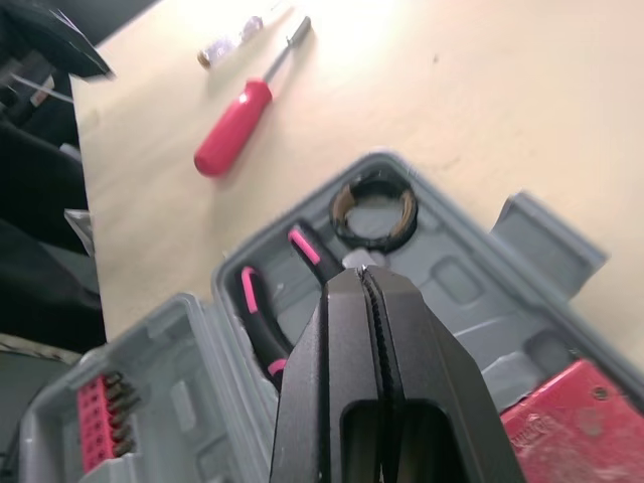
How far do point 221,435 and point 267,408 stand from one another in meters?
0.027

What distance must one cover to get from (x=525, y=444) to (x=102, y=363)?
0.676 ft

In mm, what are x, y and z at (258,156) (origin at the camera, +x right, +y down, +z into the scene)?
(-49, -65, 292)

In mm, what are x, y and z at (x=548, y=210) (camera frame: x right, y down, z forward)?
(84, -12, 146)

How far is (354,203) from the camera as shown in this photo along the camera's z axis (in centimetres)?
21.4

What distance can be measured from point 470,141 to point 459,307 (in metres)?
0.106

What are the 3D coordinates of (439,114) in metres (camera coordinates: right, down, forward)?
(0.072, -0.082, 0.247)

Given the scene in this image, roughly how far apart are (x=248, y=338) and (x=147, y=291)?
0.359 ft

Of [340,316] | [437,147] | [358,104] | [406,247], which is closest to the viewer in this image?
[340,316]

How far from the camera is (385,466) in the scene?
62mm

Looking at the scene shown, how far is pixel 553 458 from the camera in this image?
0.408 feet

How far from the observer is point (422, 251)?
0.188m

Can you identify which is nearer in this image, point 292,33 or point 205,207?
point 205,207

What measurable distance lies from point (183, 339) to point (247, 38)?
0.299m

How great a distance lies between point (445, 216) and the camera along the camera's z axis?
0.186 metres

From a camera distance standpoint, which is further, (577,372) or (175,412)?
(175,412)

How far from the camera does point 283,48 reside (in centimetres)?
35.4

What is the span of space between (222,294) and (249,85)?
17.7cm

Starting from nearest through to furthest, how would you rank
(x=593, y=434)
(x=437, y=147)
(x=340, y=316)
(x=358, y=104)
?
(x=340, y=316) → (x=593, y=434) → (x=437, y=147) → (x=358, y=104)

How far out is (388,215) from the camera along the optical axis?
205 millimetres

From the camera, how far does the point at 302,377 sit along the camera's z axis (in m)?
0.064

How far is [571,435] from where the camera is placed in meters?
0.125

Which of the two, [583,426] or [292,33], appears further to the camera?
[292,33]
